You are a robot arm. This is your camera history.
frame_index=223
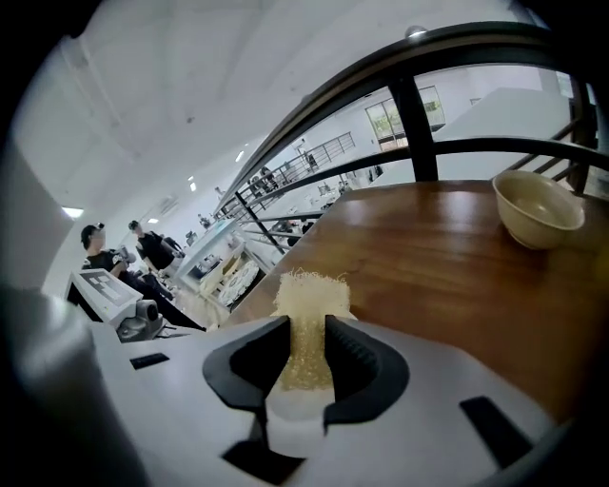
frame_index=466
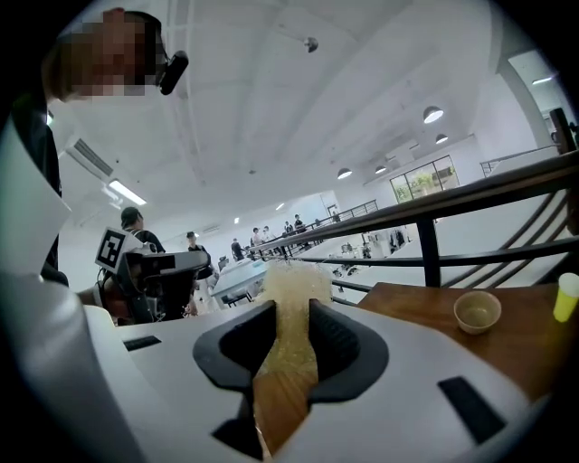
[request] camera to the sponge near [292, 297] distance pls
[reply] 10.6 centimeters
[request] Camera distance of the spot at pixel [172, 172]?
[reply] 256.9 centimeters
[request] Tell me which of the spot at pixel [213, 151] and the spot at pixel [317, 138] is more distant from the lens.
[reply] the spot at pixel [317, 138]
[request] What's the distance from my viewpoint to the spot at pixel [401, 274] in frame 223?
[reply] 13.9 centimeters
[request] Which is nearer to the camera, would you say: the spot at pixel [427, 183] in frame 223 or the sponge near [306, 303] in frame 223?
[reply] the sponge near [306, 303] in frame 223
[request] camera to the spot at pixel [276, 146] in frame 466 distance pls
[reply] 350.6 centimeters
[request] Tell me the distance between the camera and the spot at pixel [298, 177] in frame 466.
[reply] 467.8 centimeters
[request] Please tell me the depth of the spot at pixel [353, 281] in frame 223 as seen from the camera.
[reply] 16.5 centimeters
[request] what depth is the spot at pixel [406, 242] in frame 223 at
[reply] 16.6 centimeters
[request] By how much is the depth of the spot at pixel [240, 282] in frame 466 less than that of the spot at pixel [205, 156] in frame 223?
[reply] 152.9 centimeters
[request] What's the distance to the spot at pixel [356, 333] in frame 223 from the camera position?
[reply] 7.3 centimeters
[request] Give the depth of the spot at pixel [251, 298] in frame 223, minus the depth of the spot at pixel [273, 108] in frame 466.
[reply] -207.0 centimeters
